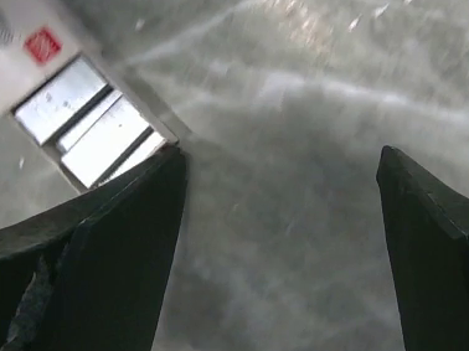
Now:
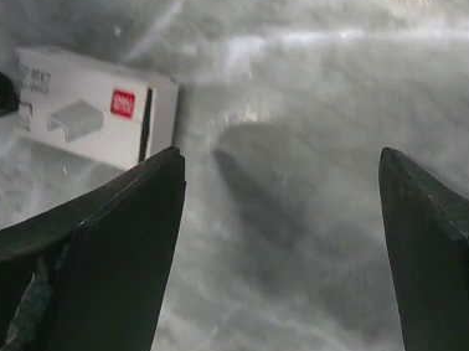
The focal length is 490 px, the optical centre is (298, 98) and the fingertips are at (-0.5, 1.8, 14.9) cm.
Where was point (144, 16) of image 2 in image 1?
[177, 18]
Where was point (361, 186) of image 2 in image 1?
[369, 252]
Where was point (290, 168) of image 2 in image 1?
[299, 216]
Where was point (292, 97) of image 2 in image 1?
[319, 146]
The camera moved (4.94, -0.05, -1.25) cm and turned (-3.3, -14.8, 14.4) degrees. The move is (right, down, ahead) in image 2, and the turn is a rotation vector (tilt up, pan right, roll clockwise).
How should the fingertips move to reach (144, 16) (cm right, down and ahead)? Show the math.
Match in image 1: (177, 18)
Lens distortion: small
With the camera's turn undone = (177, 18) rotated by (3.3, 14.8, -14.4) degrees = (285, 8)
Shift in x = 285 - 144 = 141 px
Pixels from centre = 285 - 298 = -13 px
Depth = (focal length × move right - pixels from centre × move ahead) / shift = (490 × 4.94 - (-13) × (-1.25)) / 141 = (2420.6 - 16.25) / 141 = 2404.35 / 141 = 17.1 cm
Right of the camera = (x - centre x) × depth / focal length = (144 - 298) × 17.1 / 490 = -5.4 cm
Down from the camera = (y - centre y) × depth / focal length = (16 - 98) × 17.1 / 490 = -2.9 cm
From the fingertips = (right, down, depth) - fingertips = (-5.4, -2.9, 17.1) - (-0.5, 1.8, 14.9) = (-4.9, -4.7, 2.2) cm
Between the fingers? no
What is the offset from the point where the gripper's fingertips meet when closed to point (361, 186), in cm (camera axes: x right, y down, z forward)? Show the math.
Match in image 1: (369, 252)
Lens distortion: small
With the camera's turn undone = (369, 252) rotated by (3.3, 14.8, -14.4) degrees = (539, 193)
Shift in x = 539 - 361 = 178 px
Pixels from centre = 539 - 298 = 241 px
Depth = (focal length × move right - pixels from centre × move ahead) / shift = (490 × 4.94 - 241 × (-1.25)) / 178 = (2420.6 - (-301.25)) / 178 = 2721.85 / 178 = 15.3 cm
Right of the camera = (x - centre x) × depth / focal length = (361 - 298) × 15.3 / 490 = 2.0 cm
Down from the camera = (y - centre y) × depth / focal length = (186 - 98) × 15.3 / 490 = 2.7 cm
From the fingertips = (right, down, depth) - fingertips = (2.0, 2.7, 15.3) - (-0.5, 1.8, 14.9) = (2.5, 0.9, 0.4) cm
Between the fingers? maybe
